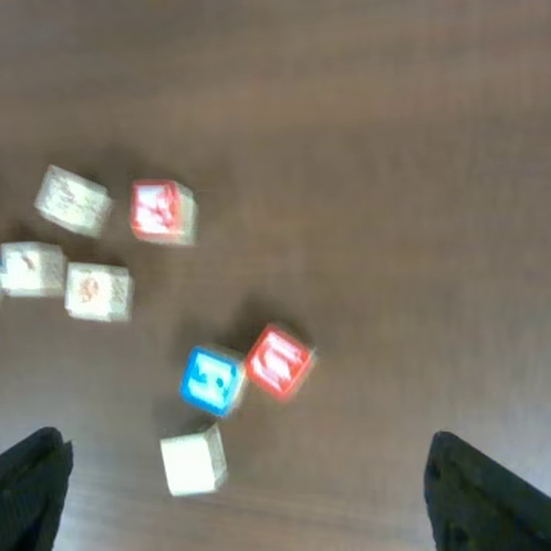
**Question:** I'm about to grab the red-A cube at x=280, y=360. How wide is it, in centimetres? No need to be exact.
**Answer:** 3

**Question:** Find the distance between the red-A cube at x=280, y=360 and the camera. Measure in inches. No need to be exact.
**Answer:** 11

